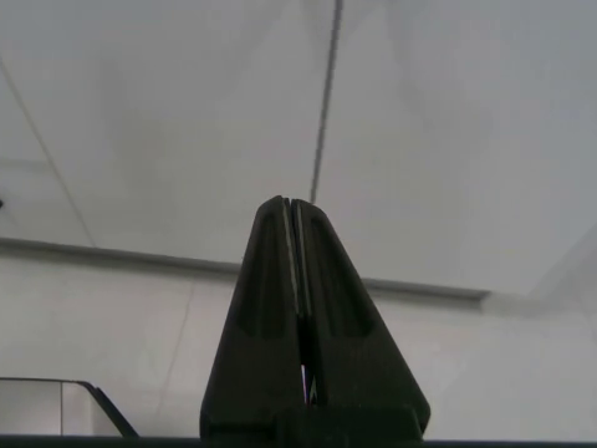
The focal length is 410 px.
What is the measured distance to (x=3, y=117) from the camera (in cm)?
52.6

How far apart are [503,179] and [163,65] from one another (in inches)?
18.65

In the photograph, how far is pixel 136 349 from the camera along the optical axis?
2.394 feet

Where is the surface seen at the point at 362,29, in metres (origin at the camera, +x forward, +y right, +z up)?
(0.436, 0.066, 0.204)

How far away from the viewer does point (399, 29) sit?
0.43m

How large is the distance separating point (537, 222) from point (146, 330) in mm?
689

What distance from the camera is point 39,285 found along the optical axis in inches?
30.87

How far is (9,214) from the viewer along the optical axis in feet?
2.27

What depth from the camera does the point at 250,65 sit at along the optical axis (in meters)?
0.47

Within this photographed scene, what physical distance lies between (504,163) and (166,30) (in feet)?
1.50

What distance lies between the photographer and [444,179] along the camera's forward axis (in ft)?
1.95

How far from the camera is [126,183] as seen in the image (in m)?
0.62

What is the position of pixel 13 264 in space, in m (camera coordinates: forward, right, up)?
(0.807, -0.602, -0.086)

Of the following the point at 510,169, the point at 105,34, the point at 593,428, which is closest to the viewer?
the point at 105,34

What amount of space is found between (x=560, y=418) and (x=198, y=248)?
709 mm

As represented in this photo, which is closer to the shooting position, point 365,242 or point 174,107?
point 174,107

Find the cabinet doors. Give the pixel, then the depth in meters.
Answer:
(173,125), 0.535 meters

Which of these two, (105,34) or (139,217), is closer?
(105,34)
